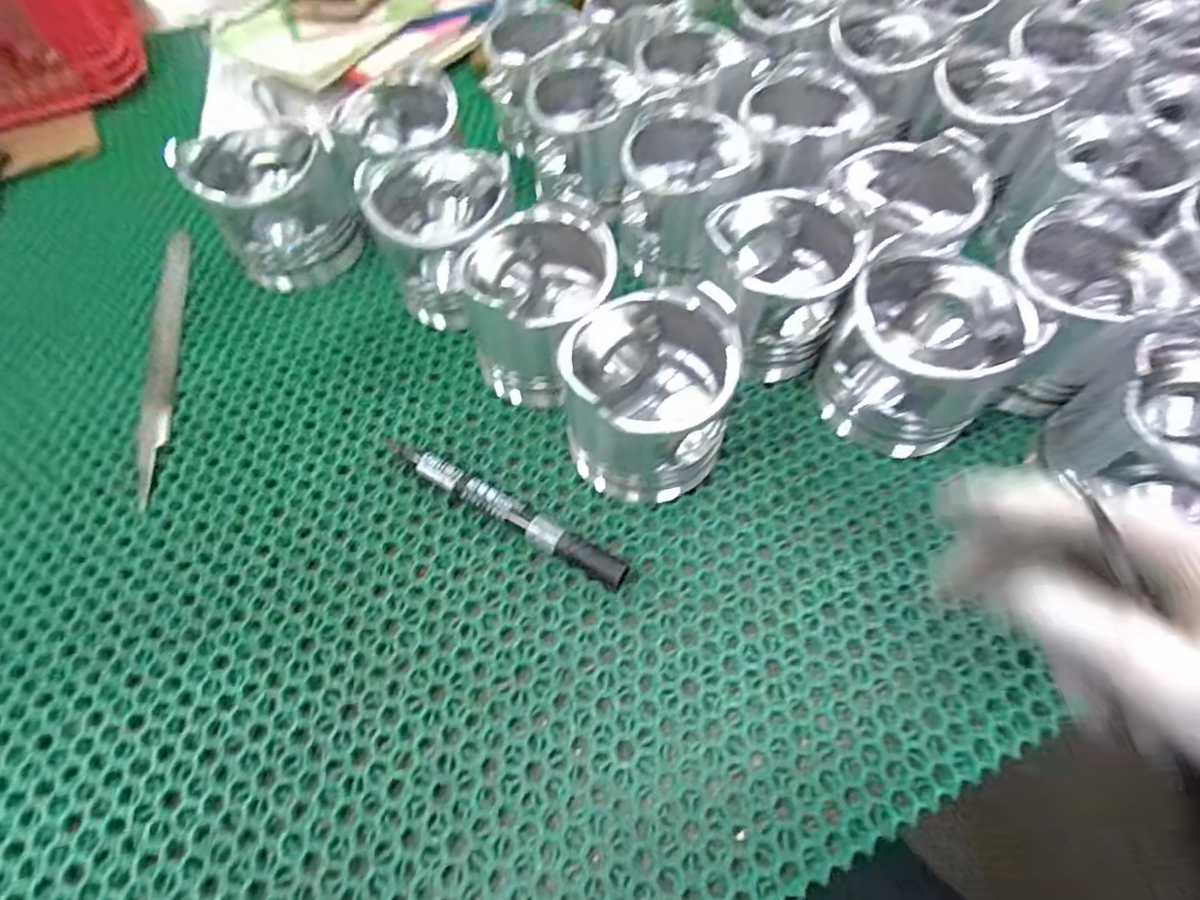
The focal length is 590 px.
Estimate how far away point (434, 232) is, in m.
0.352
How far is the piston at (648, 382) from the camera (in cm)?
32.4
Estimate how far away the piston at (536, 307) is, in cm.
35.8
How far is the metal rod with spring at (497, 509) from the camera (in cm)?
33.2
